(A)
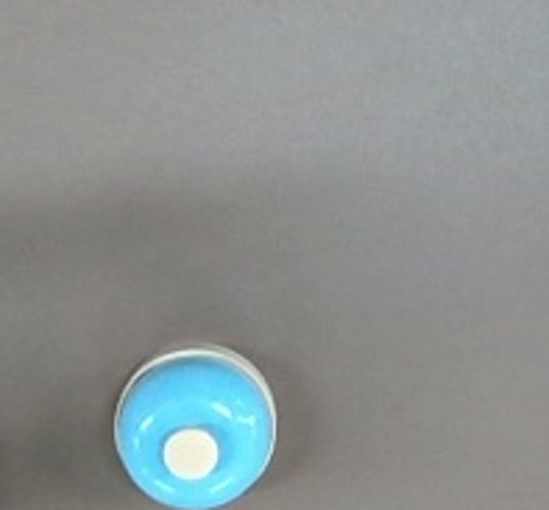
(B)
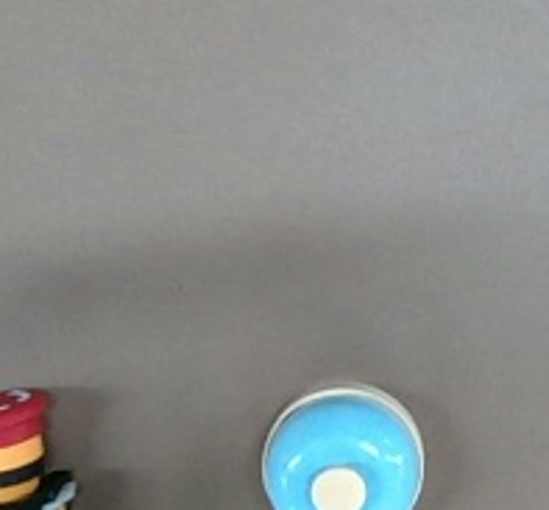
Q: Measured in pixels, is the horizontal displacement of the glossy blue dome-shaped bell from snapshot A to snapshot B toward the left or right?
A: right
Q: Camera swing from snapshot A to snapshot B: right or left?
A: left
